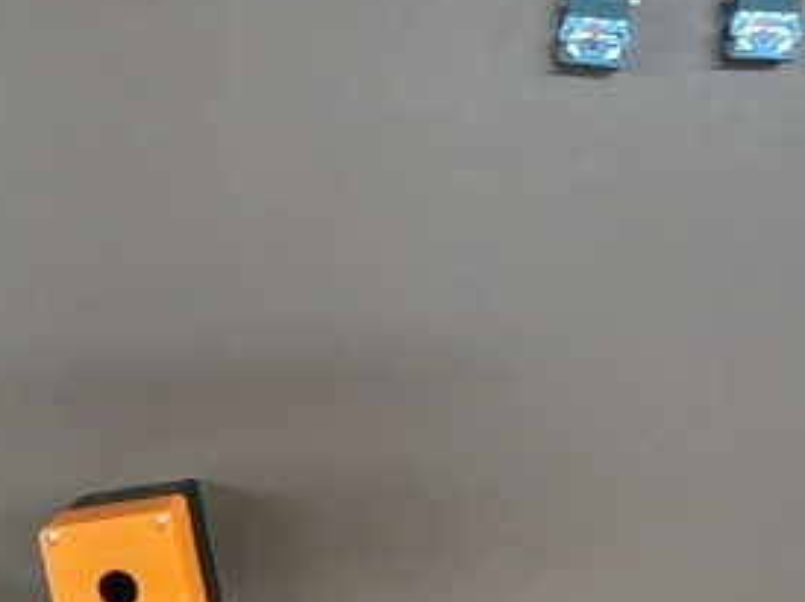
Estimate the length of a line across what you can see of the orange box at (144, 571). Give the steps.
True size ≈ 8.6 cm
Edge pixels: (51, 587), (214, 560)
Size in pixels = sqrt((214 - 51)^2 + (587 - 560)^2) = 165 px
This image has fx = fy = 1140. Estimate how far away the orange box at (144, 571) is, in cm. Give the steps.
Depth = focal length * true size / size in pixels = 1140 * 8.6 / 165 = 59.4 cm
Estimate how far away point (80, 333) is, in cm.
64.5
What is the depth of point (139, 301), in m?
0.641
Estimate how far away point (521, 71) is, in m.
0.618
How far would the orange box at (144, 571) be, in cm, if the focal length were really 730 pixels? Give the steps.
Depth = focal length * true size / size in pixels = 730 * 8.6 / 165 = 38.0 cm
